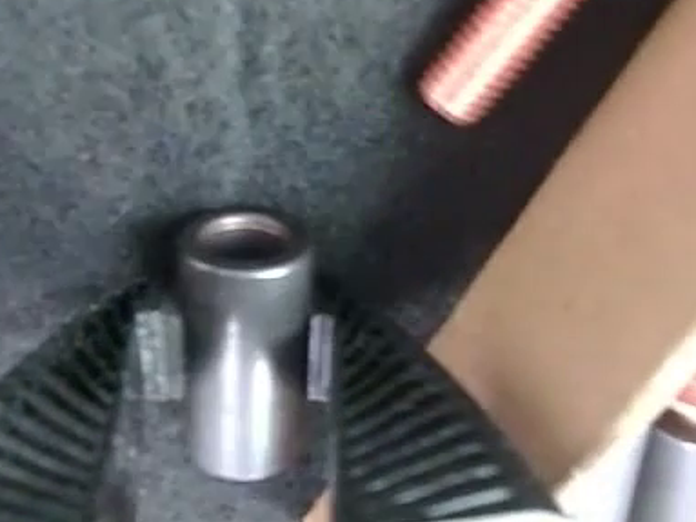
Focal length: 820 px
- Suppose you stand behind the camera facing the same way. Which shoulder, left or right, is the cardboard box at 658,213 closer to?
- right
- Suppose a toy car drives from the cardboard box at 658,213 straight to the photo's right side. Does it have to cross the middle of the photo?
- no
